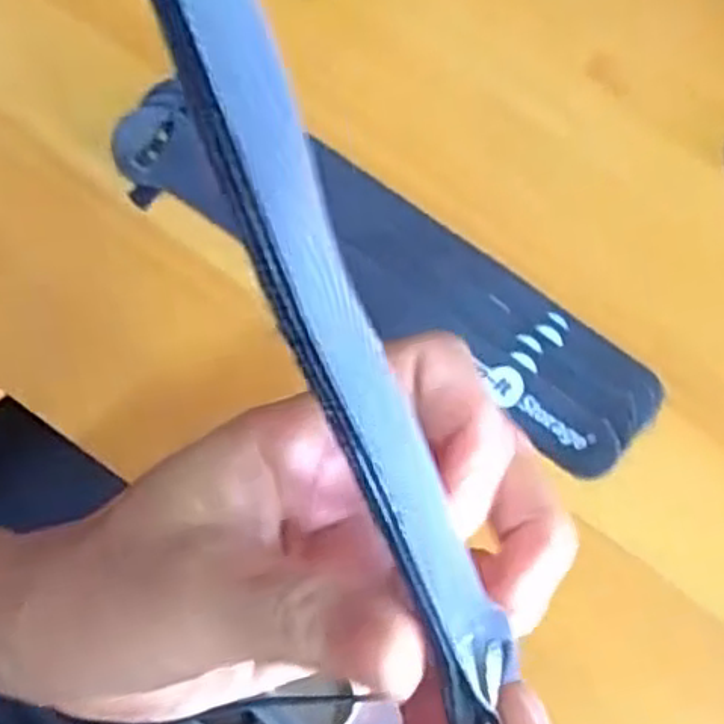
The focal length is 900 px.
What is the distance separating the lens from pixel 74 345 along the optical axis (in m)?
0.323

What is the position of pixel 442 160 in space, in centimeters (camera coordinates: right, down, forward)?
(3.0, -6.8, 33.0)

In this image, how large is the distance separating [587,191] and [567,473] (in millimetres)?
104

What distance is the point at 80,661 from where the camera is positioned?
7.65 inches

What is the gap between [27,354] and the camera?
32.2 centimetres

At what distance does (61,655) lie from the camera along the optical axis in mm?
198

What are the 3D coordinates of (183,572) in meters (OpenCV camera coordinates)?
(-0.035, 0.043, 0.182)

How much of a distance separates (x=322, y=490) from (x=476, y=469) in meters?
0.037

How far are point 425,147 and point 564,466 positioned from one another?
124 millimetres

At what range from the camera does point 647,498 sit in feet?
0.927

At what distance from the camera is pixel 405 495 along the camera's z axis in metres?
0.146

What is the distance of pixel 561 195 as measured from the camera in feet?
1.065

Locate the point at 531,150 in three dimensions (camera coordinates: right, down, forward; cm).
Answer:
(6.2, -7.3, 33.2)

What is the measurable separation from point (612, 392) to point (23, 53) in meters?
0.244

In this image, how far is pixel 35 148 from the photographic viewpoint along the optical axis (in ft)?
1.158

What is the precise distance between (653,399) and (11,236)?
0.222 m

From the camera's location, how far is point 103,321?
1.066ft

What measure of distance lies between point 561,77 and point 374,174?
0.079 meters
